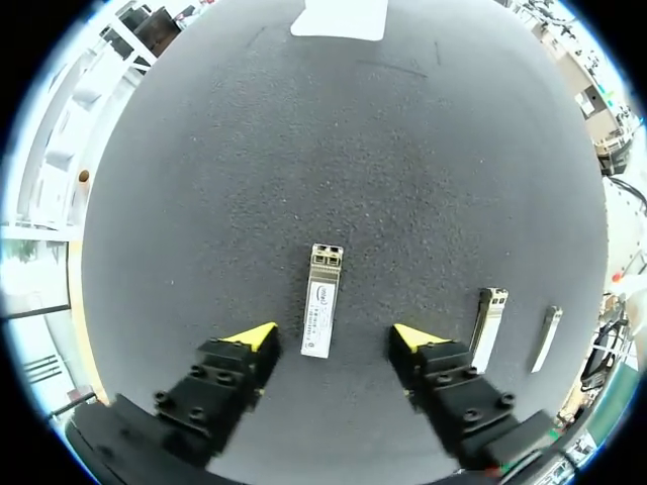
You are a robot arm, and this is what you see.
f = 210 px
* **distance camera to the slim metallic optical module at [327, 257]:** 10 cm
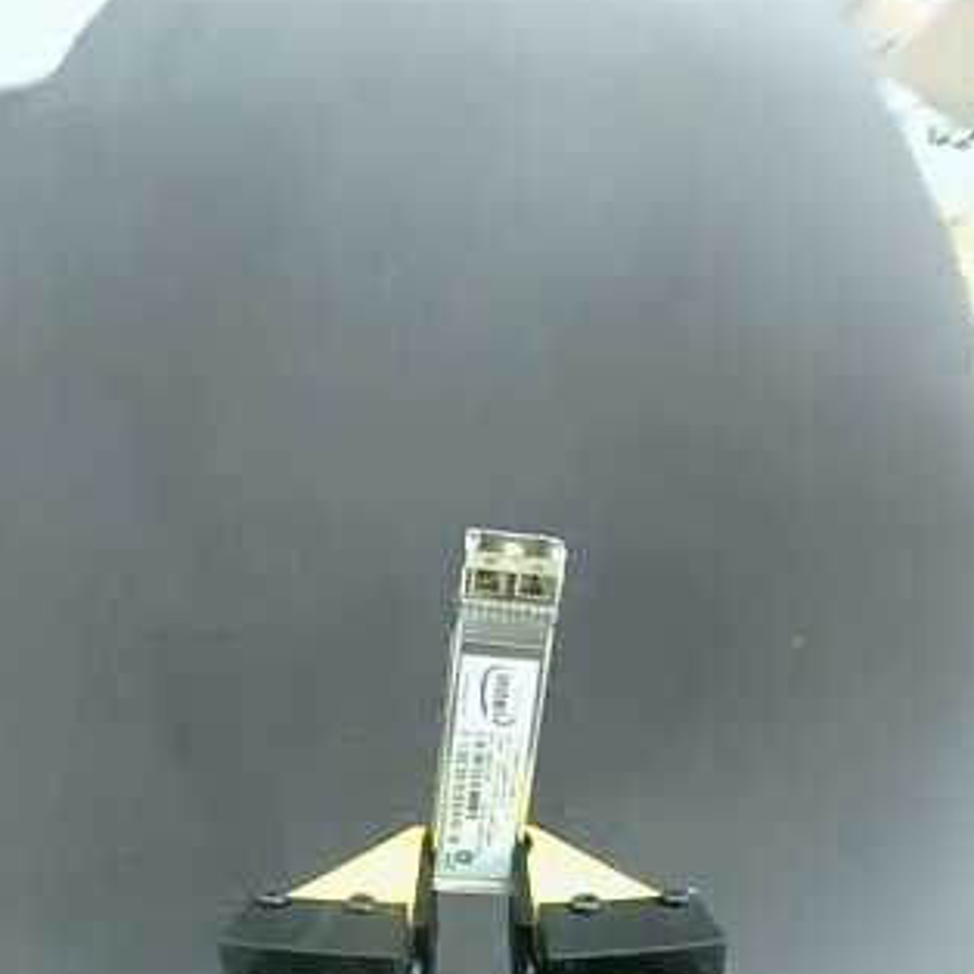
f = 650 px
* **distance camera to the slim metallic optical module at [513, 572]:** 9 cm
